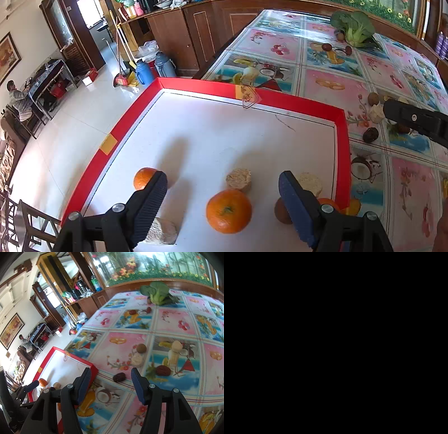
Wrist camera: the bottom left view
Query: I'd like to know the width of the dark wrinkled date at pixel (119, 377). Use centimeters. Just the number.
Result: 2.6
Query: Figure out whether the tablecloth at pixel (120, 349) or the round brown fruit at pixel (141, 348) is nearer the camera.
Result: round brown fruit
